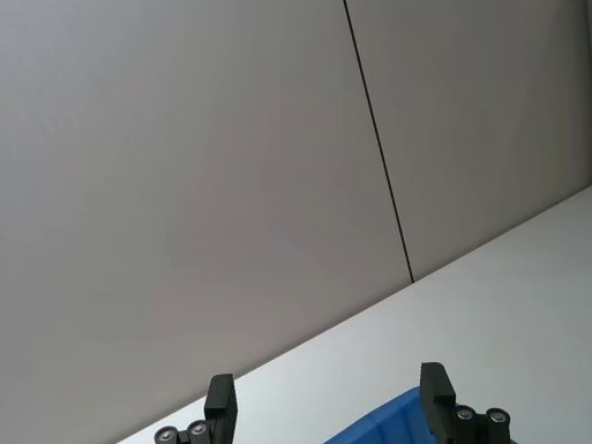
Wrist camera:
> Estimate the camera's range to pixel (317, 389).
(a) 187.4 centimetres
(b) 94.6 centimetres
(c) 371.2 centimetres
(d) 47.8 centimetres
d
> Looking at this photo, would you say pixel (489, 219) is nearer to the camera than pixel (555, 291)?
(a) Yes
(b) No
b
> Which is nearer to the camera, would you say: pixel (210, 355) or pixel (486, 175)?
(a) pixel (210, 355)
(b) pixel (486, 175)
a
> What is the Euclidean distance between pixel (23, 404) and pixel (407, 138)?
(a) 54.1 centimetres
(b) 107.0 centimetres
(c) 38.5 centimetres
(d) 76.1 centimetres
a
